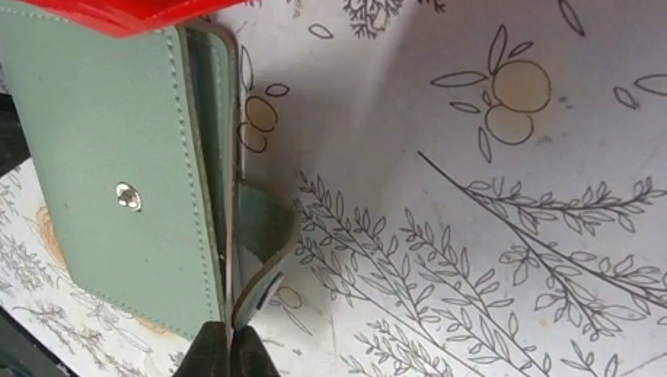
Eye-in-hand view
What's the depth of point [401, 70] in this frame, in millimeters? 129
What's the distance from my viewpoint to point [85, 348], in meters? 0.295
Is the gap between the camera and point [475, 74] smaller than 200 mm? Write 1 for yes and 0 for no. 1
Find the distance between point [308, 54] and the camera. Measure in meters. 0.138
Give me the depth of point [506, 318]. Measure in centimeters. 14.6
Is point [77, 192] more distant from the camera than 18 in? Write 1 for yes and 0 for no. 0
